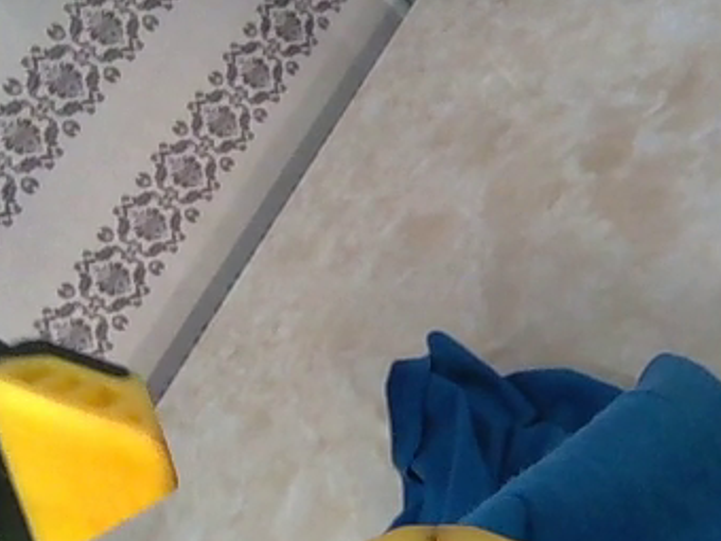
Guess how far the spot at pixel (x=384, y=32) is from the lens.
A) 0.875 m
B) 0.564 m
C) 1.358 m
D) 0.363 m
A
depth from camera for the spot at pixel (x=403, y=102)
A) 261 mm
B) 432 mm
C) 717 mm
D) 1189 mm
C
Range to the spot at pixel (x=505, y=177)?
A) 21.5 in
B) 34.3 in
A
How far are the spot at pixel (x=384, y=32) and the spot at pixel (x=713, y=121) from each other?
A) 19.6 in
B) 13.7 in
A
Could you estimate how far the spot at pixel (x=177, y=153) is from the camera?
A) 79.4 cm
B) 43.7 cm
A
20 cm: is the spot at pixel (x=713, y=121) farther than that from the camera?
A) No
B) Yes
B
